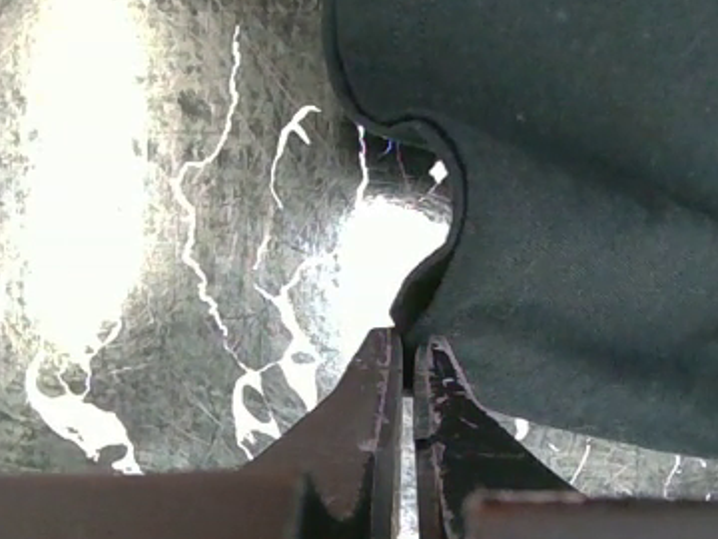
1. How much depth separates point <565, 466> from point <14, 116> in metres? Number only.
0.105
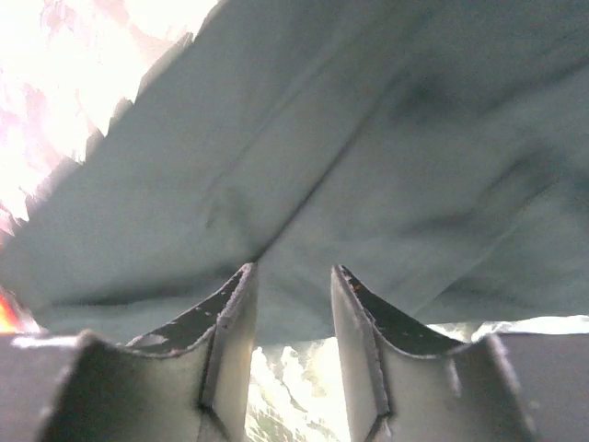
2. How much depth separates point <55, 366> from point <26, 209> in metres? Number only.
0.360
